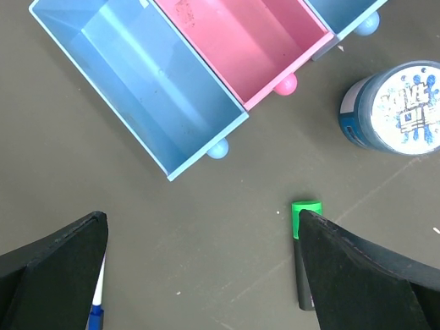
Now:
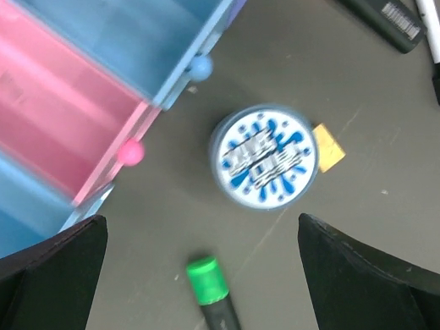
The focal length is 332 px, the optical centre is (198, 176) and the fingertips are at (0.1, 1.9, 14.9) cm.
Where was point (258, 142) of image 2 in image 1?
[415, 93]
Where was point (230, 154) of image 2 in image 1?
[386, 98]
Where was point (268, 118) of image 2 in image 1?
[429, 74]
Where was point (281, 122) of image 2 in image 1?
out of view
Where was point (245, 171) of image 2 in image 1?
[396, 115]
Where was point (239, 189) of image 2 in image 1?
[385, 130]
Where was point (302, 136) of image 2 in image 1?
out of view
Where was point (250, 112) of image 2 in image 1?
[413, 65]
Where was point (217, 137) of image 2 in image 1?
[366, 87]
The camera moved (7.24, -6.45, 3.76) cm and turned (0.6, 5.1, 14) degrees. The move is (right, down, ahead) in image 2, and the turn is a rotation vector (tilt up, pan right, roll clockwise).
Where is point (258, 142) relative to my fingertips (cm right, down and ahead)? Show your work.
In image 1: (415, 93)
Lens distortion: small
Corrected for the turn = (415, 93) rotated by (-0.6, -5.1, -14) degrees = (351, 57)
Shift in x = 351 - 258 = 93 px
Pixels from centre = 351 - 198 = 153 px
Depth = (focal length × move right - pixels from centre × move ahead) / shift = (332 × 7.24 - 153 × 3.76) / 93 = (2403.68 - 575.28) / 93 = 1828.4 / 93 = 19.7 cm
Right of the camera = (x - centre x) × depth / focal length = (258 - 198) × 19.7 / 332 = 3.6 cm
Down from the camera = (y - centre y) × depth / focal length = (142 - 176) × 19.7 / 332 = -2.0 cm
Offset = (right, down, depth) - fingertips = (3.6, -2.0, 19.7) - (0.1, 1.9, 14.9) = (3.5, -3.9, 4.8) cm
Between the fingers? no
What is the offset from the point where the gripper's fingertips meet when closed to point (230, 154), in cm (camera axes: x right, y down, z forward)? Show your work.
In image 1: (386, 98)
Lens distortion: small
Corrected for the turn = (386, 98) rotated by (-0.6, -5.1, -14) degrees = (326, 67)
Shift in x = 326 - 230 = 96 px
Pixels from centre = 326 - 198 = 128 px
Depth = (focal length × move right - pixels from centre × move ahead) / shift = (332 × 7.24 - 128 × 3.76) / 96 = (2403.68 - 481.28) / 96 = 1922.4 / 96 = 20.0 cm
Right of the camera = (x - centre x) × depth / focal length = (230 - 198) × 20.0 / 332 = 1.9 cm
Down from the camera = (y - centre y) × depth / focal length = (154 - 176) × 20.0 / 332 = -1.3 cm
Offset = (right, down, depth) - fingertips = (1.9, -1.3, 20.0) - (0.1, 1.9, 14.9) = (1.8, -3.2, 5.1) cm
Between the fingers? no
